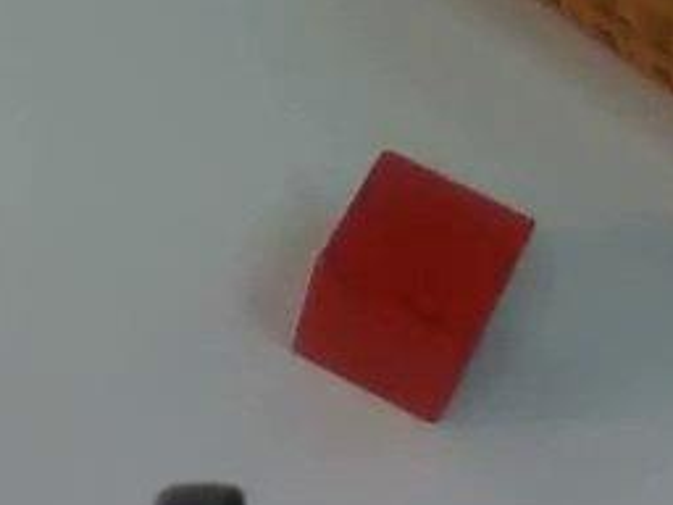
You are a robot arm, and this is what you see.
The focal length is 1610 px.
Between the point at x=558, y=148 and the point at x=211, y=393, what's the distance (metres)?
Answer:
Straight line: 0.15m.
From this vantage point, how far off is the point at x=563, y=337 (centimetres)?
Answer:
Maybe 51cm.
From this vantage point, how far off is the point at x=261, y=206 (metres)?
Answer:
The camera is 0.52m from the point at x=261, y=206.
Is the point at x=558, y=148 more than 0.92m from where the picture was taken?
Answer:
no
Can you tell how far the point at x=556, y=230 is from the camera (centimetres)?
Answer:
Roughly 53cm.
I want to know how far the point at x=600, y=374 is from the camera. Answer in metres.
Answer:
The camera is 0.50m from the point at x=600, y=374.
